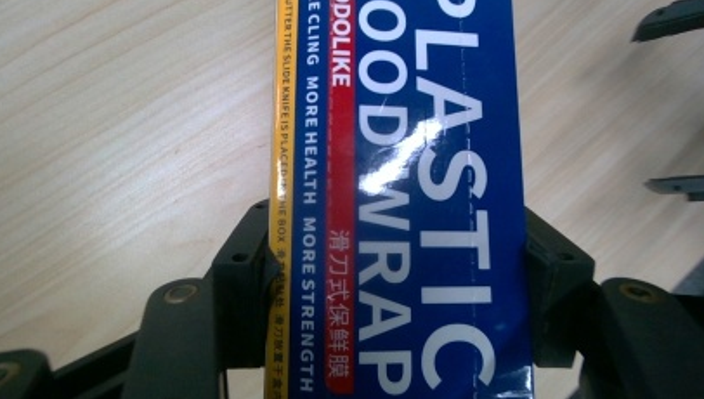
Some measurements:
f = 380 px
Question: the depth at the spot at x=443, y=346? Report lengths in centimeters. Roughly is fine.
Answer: 8

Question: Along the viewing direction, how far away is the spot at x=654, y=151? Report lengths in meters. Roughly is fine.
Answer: 0.29

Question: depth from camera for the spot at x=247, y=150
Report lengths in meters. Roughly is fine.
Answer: 0.21

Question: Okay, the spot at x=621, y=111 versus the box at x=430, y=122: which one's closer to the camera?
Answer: box at x=430, y=122

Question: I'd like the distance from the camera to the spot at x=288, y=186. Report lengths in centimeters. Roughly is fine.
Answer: 8

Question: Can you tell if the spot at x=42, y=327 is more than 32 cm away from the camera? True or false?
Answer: False.

